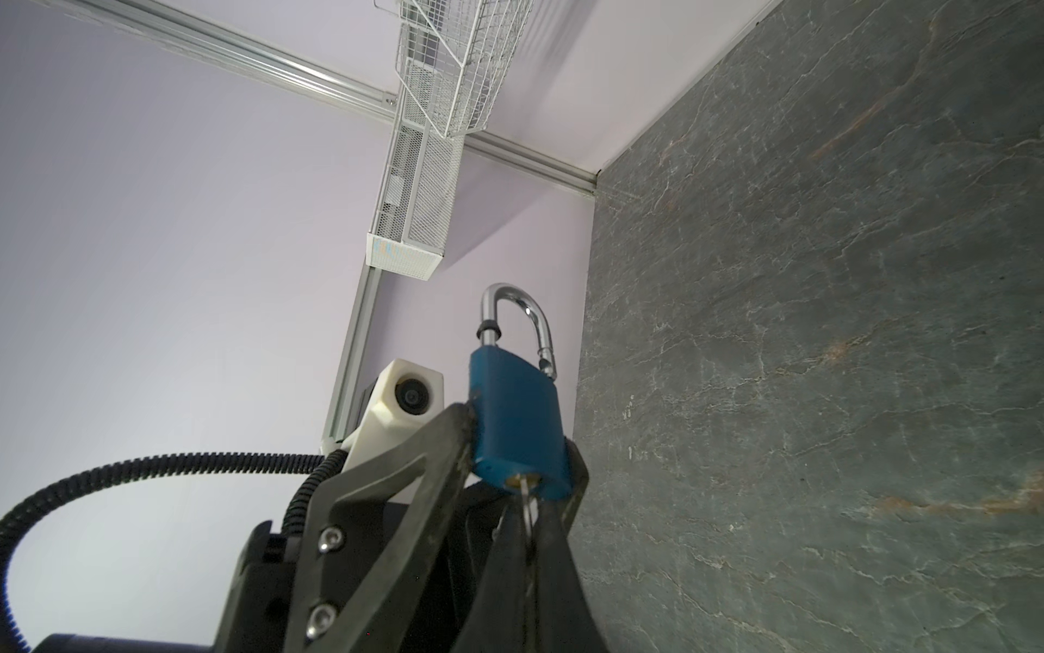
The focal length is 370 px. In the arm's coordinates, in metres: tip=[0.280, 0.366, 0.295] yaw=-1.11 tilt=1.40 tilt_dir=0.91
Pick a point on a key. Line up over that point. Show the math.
Key: at (528, 504)
Spot straight below the gripper: (524, 523)
Error right in the image ≈ 0.000 m
Error up in the image ≈ 0.003 m
Image right, in the arm's axes = (cos(yaw), sin(yaw)) = (cos(-1.11), sin(-1.11)) = (0.445, -0.896)
Image up, in the arm's axes = (-sin(yaw), cos(yaw)) = (0.896, 0.445)
Move = error right * image right + error up * image up = 0.000 * (0.445, -0.896) + 0.003 * (0.896, 0.445) = (0.003, 0.001) m
Goal = tip + move = (0.280, 0.366) + (0.003, 0.001) = (0.283, 0.367) m
Length of the move = sqrt(0.003^2 + 0.001^2) = 0.003 m
Lined up before the move (within 0.02 m)? 0.003 < 0.02, so yes
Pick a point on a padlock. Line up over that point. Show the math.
Padlock: at (517, 417)
Spot straight below the gripper: (524, 523)
Error right in the image ≈ 0.001 m
Error up in the image ≈ 0.025 m
Image right, in the arm's axes = (cos(yaw), sin(yaw)) = (cos(-1.11), sin(-1.11)) = (0.445, -0.896)
Image up, in the arm's axes = (-sin(yaw), cos(yaw)) = (0.896, 0.445)
Move = error right * image right + error up * image up = 0.001 * (0.445, -0.896) + 0.025 * (0.896, 0.445) = (0.023, 0.010) m
Goal = tip + move = (0.280, 0.366) + (0.023, 0.010) = (0.303, 0.376) m
Length of the move = sqrt(0.023^2 + 0.010^2) = 0.025 m
Lined up before the move (within 0.02 m)? 0.025 >= 0.02, so no
